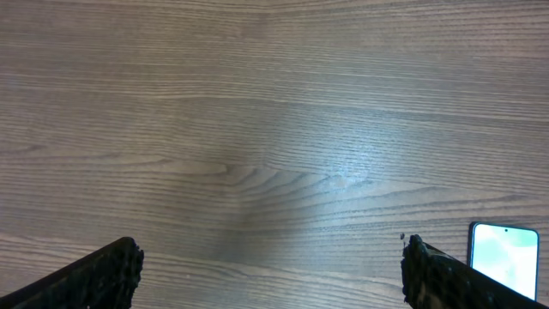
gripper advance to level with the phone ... 0.181 m
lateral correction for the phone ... Right
